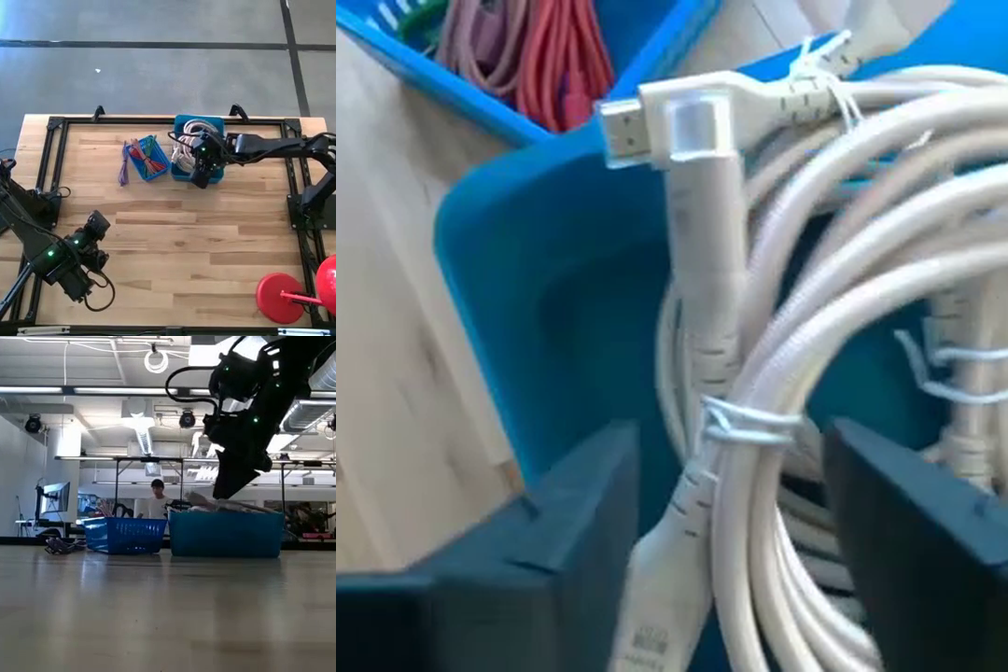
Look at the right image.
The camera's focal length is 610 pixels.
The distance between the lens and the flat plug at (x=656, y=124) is 0.140 metres.
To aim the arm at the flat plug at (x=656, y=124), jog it 0.017 metres left and 0.052 metres up.
